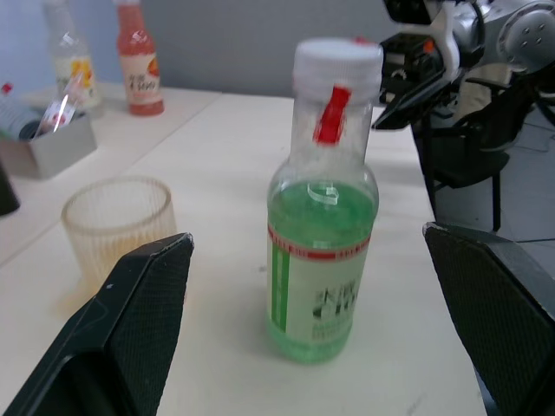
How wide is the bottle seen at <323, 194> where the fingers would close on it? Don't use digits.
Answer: Six centimetres.
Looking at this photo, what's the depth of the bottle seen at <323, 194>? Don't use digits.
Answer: Seventeen centimetres.
